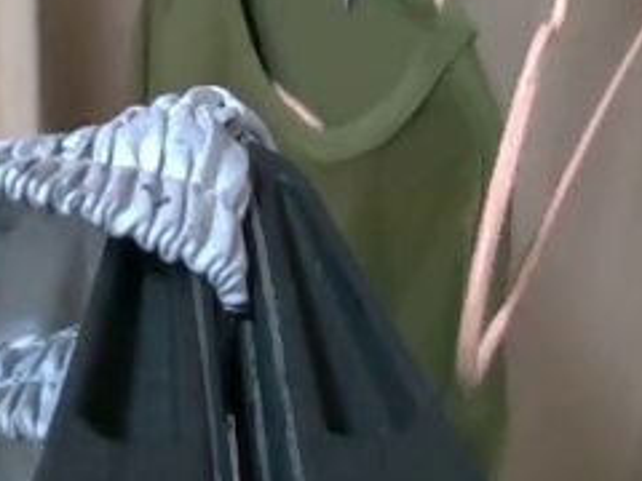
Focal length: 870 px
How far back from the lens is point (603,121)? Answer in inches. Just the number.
21.5

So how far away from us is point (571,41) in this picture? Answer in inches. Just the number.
20.9

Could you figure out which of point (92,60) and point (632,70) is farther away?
point (92,60)

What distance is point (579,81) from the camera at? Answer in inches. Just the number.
21.2

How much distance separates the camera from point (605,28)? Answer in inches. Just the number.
20.6

